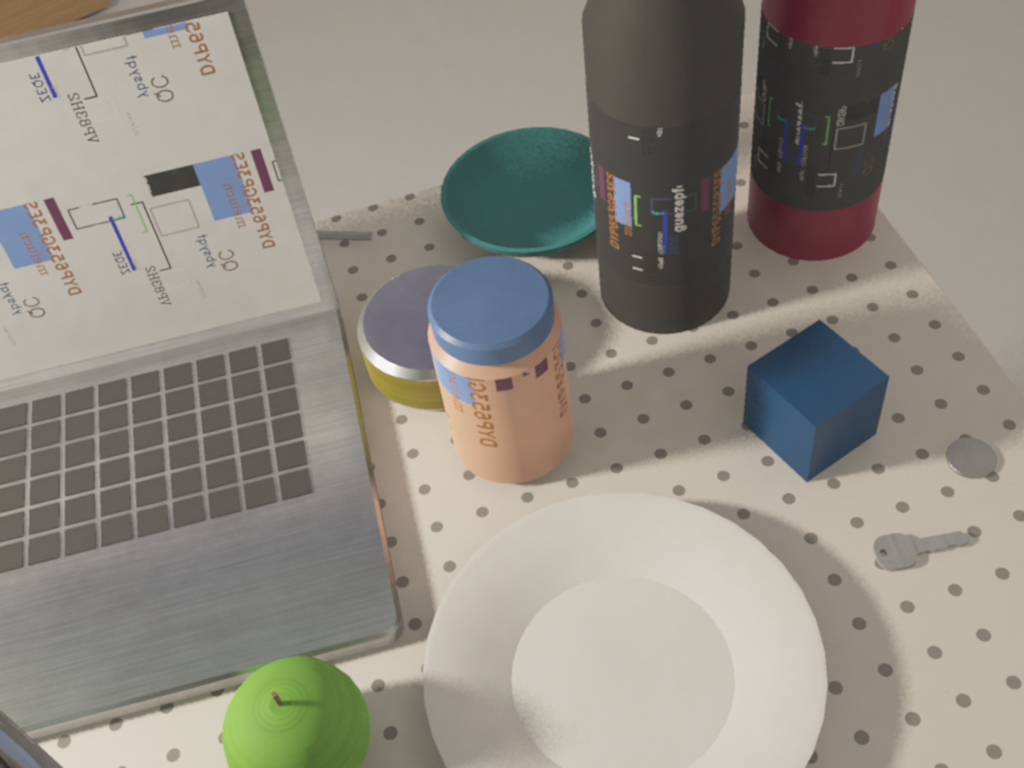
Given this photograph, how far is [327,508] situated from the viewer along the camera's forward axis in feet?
2.016

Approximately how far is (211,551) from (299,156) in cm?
145.6

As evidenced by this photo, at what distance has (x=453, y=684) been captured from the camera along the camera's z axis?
0.544m

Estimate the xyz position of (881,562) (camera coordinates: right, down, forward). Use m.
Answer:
(0.178, 0.086, 0.572)

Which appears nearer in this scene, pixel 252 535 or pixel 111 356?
pixel 252 535

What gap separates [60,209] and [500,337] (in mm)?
252

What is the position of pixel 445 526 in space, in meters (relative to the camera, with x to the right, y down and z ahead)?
(-0.034, 0.073, 0.614)

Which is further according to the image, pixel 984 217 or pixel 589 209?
pixel 984 217

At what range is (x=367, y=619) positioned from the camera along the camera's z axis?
0.572 metres

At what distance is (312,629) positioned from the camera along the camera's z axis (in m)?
0.572

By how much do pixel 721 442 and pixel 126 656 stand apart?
31.8 centimetres

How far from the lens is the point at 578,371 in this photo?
668 millimetres

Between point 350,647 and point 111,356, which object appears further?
point 111,356

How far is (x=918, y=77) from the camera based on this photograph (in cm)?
193.1

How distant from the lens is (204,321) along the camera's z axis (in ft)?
2.250

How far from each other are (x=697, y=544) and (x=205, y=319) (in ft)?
1.015

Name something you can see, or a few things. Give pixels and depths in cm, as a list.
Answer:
- bowl [523,192]: 75.7 cm
- plate [624,645]: 55.9 cm

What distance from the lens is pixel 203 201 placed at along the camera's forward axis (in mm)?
633
